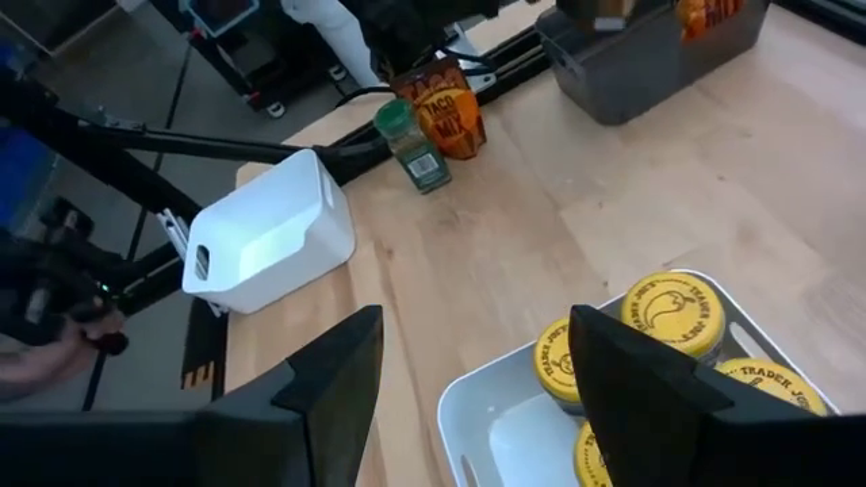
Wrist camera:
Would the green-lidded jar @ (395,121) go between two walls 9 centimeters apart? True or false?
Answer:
true
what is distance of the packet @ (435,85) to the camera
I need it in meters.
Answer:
0.462 meters
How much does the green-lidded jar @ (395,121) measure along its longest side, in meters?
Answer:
0.110 meters
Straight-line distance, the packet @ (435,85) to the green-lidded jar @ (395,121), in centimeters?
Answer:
6.1 centimeters
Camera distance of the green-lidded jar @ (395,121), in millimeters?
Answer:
444 millimeters
